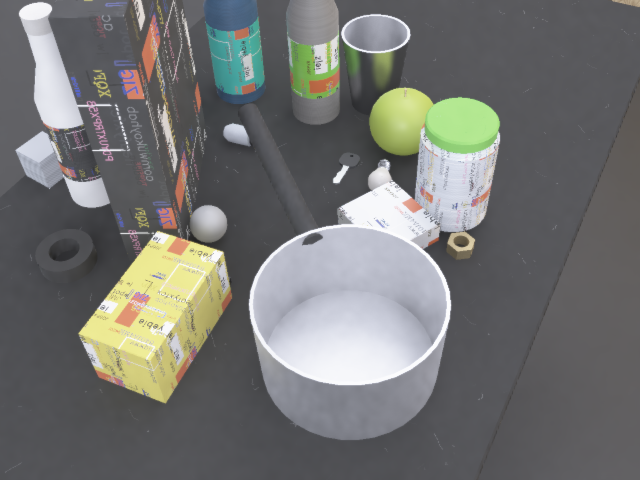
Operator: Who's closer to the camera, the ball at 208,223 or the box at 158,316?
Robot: Pretty sure it's the box.
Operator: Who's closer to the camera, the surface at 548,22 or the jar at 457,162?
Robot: Pretty sure it's the jar at 457,162.
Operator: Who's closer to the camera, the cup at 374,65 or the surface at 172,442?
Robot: Pretty sure it's the surface at 172,442.
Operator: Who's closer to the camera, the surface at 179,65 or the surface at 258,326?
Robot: Pretty sure it's the surface at 258,326.
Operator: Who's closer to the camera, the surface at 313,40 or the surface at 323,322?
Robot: Pretty sure it's the surface at 323,322.
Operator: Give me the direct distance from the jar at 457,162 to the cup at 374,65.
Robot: Around 21.0 centimeters.
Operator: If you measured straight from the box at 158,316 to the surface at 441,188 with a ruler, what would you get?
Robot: The distance is about 30.8 centimeters.
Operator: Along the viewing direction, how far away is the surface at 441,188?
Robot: Looks like 76.2 centimeters.
